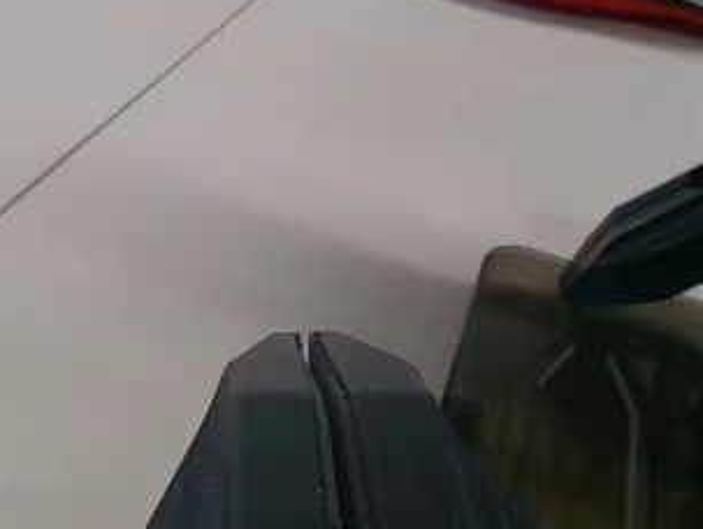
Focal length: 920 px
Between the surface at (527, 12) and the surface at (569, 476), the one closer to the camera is the surface at (569, 476).
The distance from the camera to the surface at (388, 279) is 294 millimetres.
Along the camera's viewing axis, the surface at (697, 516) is 242 millimetres out.
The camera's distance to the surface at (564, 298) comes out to 290 millimetres.
